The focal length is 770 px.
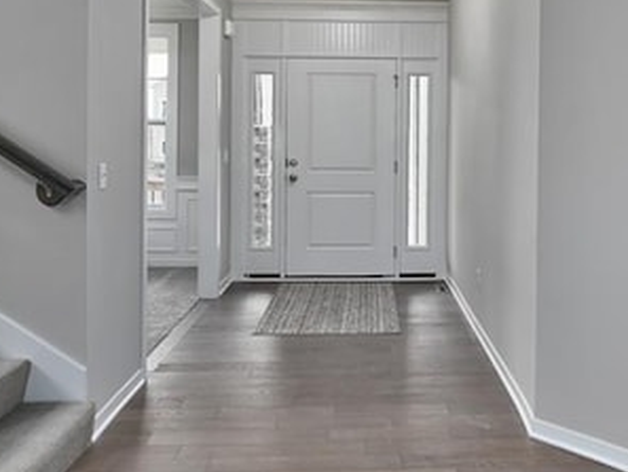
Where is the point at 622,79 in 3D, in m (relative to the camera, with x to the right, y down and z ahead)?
(1.22, -0.61, 2.85)

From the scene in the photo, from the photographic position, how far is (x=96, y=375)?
367cm

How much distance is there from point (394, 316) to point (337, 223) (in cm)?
158

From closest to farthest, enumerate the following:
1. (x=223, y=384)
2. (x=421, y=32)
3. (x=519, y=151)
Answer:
(x=519, y=151) < (x=223, y=384) < (x=421, y=32)

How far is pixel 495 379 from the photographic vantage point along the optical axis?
415 cm

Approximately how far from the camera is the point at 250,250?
7102 mm

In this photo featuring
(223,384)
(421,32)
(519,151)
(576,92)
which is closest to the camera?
(576,92)

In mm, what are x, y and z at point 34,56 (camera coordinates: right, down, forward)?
(-1147, -760, 3376)

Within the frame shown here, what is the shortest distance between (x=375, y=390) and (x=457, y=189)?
2.45 meters

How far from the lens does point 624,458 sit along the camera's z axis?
9.84ft

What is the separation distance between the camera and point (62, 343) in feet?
11.6

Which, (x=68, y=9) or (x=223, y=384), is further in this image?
(x=223, y=384)

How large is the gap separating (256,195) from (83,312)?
144 inches

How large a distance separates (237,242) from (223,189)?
23.8 inches

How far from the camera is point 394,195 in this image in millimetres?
6930

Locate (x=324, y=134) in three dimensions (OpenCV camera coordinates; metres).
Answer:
(0.10, -0.91, 6.91)

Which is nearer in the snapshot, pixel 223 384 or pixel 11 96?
pixel 11 96

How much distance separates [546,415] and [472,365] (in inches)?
44.2

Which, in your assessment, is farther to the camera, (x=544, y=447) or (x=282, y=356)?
(x=282, y=356)

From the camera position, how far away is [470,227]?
5.30m

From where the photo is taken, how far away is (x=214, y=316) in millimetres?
5837

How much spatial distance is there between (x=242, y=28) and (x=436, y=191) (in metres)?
2.25

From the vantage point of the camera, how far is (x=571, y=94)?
3057 mm
